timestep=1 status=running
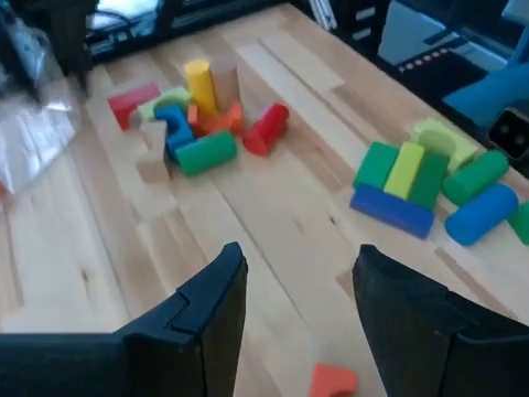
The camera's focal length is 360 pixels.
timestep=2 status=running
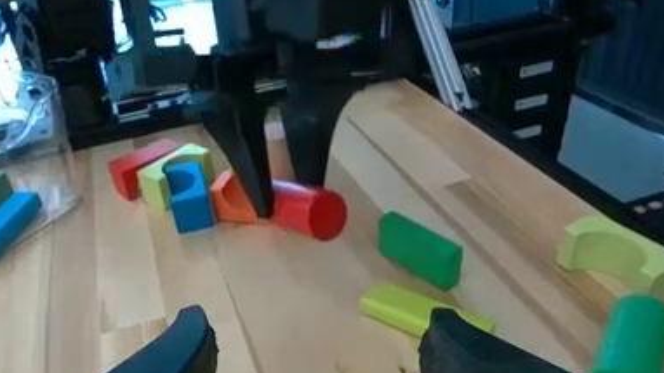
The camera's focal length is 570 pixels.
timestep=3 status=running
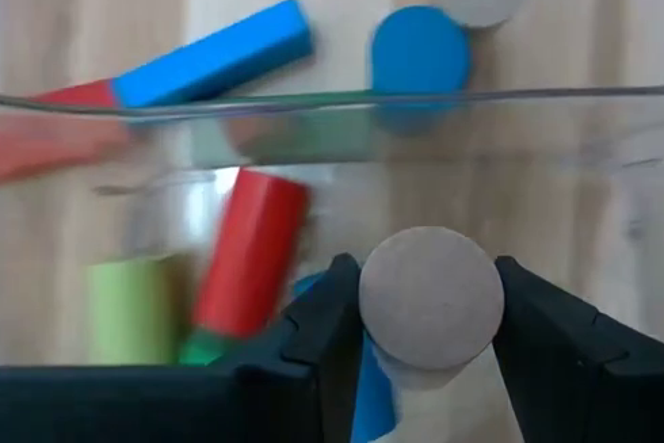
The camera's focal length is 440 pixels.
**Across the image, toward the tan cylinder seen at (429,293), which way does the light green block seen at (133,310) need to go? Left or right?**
right

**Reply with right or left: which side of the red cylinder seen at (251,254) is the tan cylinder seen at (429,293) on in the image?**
right

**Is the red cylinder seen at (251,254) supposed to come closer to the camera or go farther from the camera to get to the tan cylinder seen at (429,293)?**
closer

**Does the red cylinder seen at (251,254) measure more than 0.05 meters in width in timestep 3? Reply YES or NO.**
NO

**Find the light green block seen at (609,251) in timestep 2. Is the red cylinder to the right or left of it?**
left

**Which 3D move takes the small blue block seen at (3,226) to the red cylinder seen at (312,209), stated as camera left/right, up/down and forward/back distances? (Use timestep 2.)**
0.236 meters to the right, 0.006 meters up, 0.131 meters back

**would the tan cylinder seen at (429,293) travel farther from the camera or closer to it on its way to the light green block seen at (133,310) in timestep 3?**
farther

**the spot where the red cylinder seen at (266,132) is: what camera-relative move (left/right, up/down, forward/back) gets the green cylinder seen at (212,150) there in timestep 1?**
0.056 meters to the right, 0.020 meters up, 0.011 meters forward

